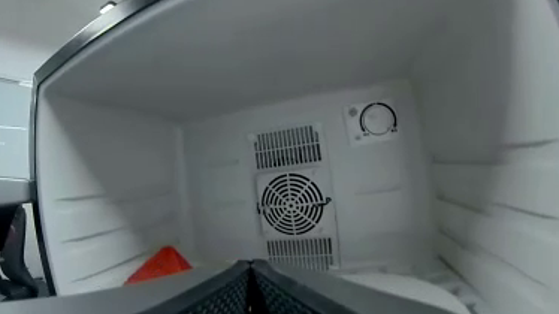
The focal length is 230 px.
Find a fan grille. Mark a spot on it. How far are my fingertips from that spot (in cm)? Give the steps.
Where the fingertips would meet: pixel (241, 260), depth ≈ 10.7 cm
Fan grille: pixel (293, 204), depth ≈ 28.9 cm
Forward = object depth - fingertip depth = 28.9 - 10.7 = 18.2 cm
Right of the fingertips ≈ 5.7 cm
Down from the fingertips ≈ 1.2 cm
Straight-line distance = √(forward² + right² + down²) = √(18.2² + 5.7² + 1.2²) = 19.1 cm
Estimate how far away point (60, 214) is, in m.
0.169
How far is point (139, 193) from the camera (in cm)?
26.7
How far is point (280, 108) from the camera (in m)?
0.301
